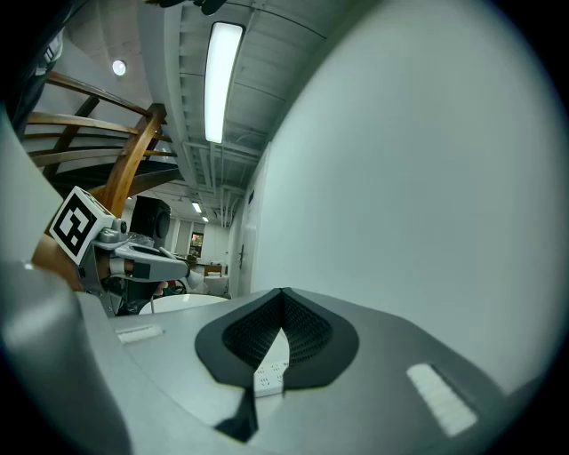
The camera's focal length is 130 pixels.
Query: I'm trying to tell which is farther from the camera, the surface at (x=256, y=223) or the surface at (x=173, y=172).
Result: The surface at (x=173, y=172) is the farther one.
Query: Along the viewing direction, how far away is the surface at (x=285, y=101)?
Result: That's 3.3 feet.
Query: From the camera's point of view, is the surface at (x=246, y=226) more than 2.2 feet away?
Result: Yes
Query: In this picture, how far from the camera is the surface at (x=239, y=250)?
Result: The depth is 6.1 feet.
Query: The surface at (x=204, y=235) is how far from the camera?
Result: The surface at (x=204, y=235) sits about 12.6 feet away.
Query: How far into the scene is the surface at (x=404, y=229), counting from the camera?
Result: Estimated at 0.6 feet.
